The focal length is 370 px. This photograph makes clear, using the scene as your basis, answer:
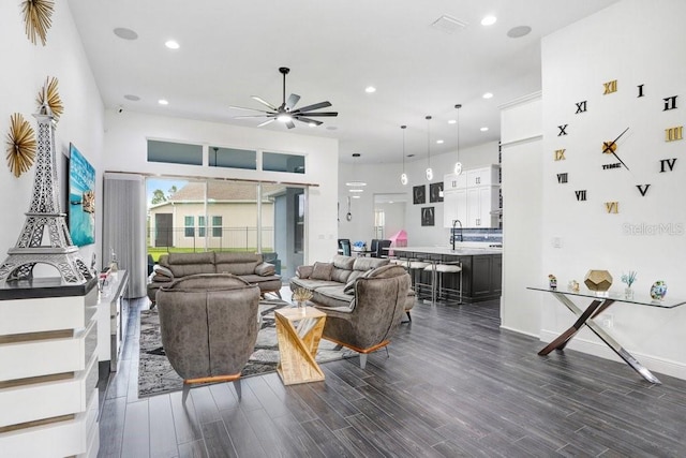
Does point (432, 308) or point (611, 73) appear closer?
point (611, 73)

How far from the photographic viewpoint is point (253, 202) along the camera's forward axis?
27.7 ft

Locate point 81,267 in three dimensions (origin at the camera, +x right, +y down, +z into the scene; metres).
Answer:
(-1.53, 0.23, 2.15)

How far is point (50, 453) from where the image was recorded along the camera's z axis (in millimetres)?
1668

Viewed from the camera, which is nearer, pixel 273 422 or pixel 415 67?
pixel 273 422

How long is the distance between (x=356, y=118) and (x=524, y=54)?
3.48 metres

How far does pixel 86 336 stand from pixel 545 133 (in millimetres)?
4767

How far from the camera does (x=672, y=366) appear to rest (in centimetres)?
329

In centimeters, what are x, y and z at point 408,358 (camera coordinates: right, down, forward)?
(69, 136, 383)

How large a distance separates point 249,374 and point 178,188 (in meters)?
5.54

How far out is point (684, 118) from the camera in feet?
10.7

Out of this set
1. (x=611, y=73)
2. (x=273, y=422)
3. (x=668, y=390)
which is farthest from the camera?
(x=611, y=73)

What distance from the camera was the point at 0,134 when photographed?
2.06m

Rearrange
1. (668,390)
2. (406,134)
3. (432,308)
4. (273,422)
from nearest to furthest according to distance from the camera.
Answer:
1. (273,422)
2. (668,390)
3. (432,308)
4. (406,134)

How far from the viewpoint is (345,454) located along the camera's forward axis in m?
2.19

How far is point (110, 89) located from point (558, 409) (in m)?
7.32

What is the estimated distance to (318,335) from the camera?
3.48 metres

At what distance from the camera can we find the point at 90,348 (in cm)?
194

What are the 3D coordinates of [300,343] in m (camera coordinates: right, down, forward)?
(-0.38, 1.02, 3.24)

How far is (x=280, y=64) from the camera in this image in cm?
518

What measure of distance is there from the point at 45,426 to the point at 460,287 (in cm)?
601

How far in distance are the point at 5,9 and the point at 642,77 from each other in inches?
197
